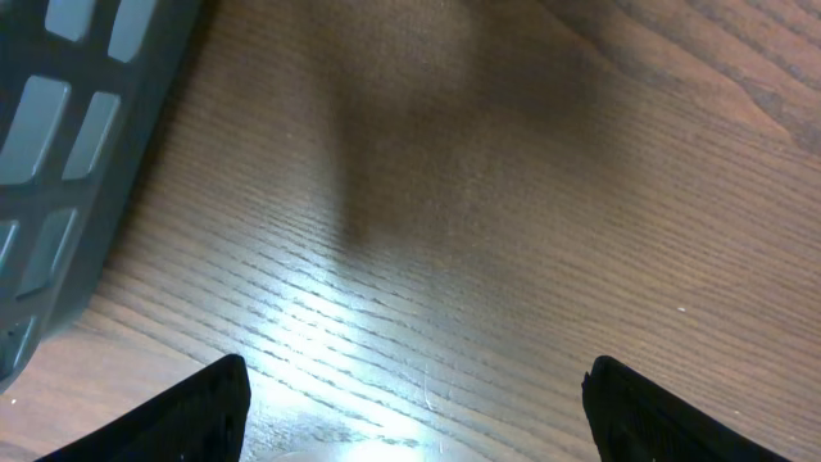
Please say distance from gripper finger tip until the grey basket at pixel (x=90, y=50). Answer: Roughly 12.2 cm.
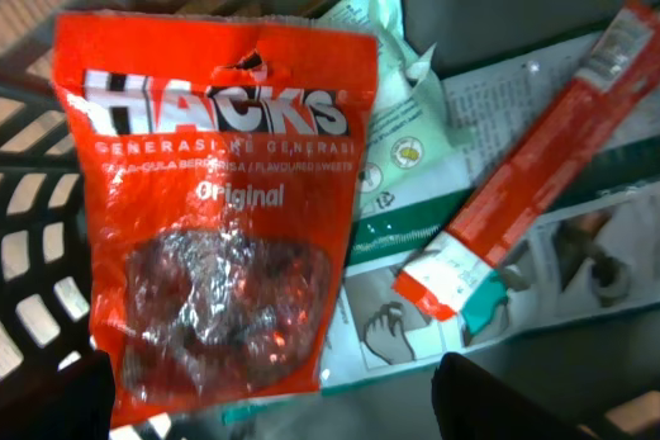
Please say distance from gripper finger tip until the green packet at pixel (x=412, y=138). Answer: Roughly 11.6 cm.
